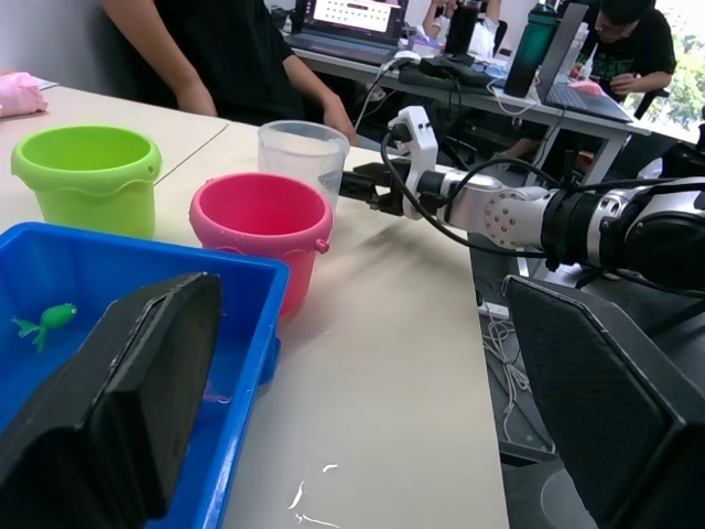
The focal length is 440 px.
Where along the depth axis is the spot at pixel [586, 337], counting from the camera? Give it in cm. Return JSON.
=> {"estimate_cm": 7.0}
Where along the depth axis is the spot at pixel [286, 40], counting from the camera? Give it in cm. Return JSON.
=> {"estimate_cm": 124.6}
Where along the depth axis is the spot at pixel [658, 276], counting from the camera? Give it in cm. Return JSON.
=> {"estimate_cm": 30.5}
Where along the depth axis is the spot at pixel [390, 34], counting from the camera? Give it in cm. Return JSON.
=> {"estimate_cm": 134.9}
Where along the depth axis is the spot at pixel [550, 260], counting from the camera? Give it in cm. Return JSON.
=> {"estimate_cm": 39.4}
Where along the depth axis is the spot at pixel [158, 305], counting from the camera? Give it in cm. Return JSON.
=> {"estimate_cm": 7.1}
